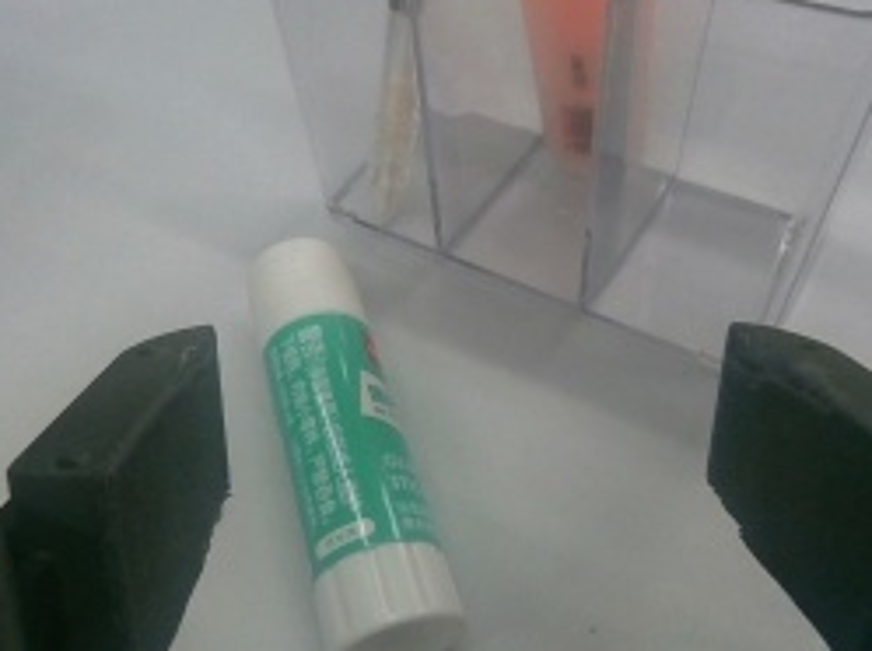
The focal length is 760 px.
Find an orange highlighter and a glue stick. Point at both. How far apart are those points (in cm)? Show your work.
Orange highlighter: at (569, 103), depth ≈ 14.5 cm
Glue stick: at (386, 607), depth ≈ 12.6 cm
Gap across the image ≈ 9.7 cm
Depth gap = 14.5 - 12.6 = 1.9 cm
Distance = √(gap across the image² + depth gap²) = √(9.7² + 1.9²) = 9.9 cm
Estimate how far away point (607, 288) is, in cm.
18.0
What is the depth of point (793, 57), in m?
0.114
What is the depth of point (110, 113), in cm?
26.5
